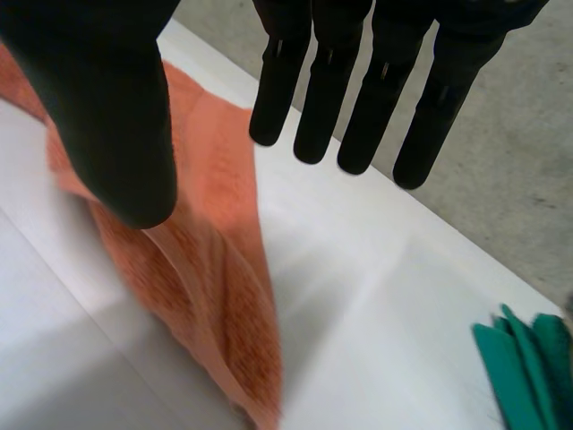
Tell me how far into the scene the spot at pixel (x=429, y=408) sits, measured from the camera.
About 20.9 cm.

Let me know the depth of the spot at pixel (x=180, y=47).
About 62.8 cm.

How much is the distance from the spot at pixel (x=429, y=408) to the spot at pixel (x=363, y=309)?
About 7.2 cm.

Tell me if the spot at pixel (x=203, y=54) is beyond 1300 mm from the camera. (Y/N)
N.

